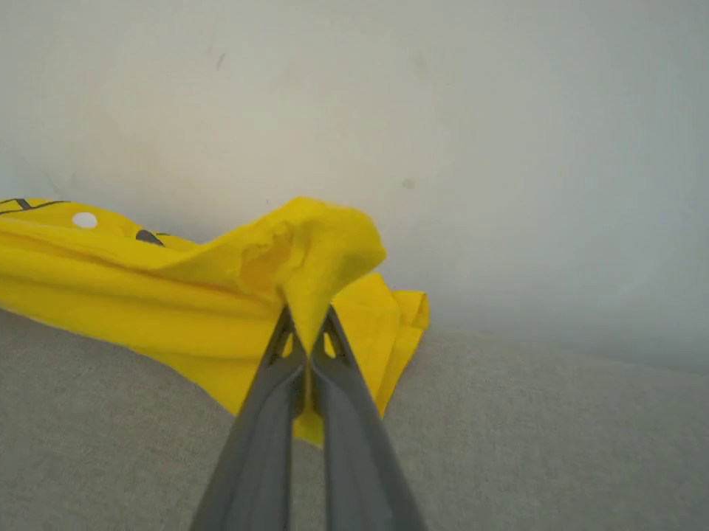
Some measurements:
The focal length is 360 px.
Question: depth of pixel [368, 26] relative to pixel [7, 509], how much more
Use millimeters.
Answer: 101 mm

Question: depth of pixel [455, 168] relative to pixel [460, 20], how much more
Use millimeters.
Answer: 73 mm

Question: depth of pixel [316, 129] relative to pixel [690, 499], how much more
Use millimeters.
Answer: 98 mm

